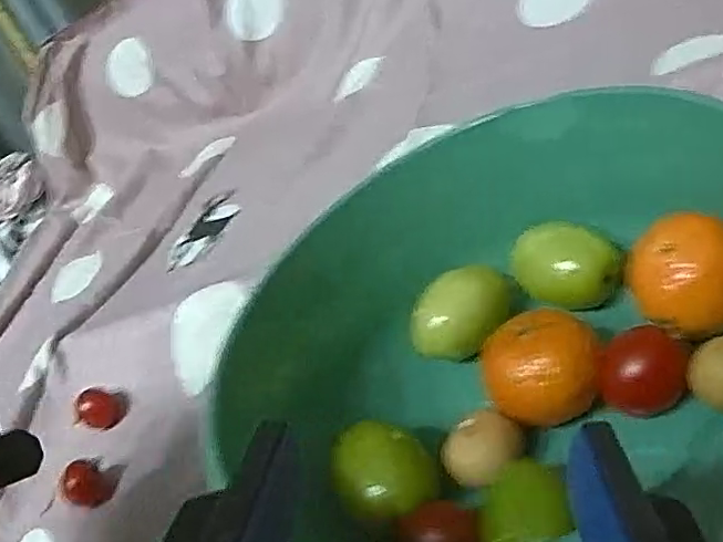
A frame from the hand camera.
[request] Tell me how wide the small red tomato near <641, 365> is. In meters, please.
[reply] 0.030
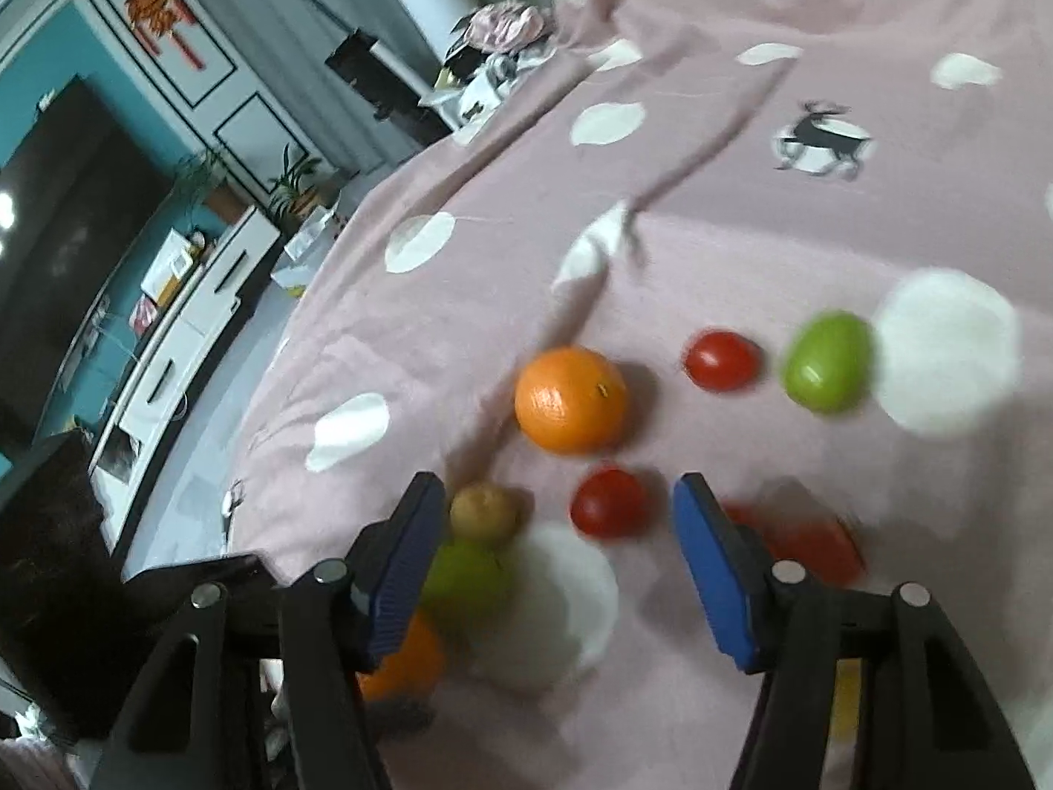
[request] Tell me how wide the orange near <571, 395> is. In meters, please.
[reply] 0.044
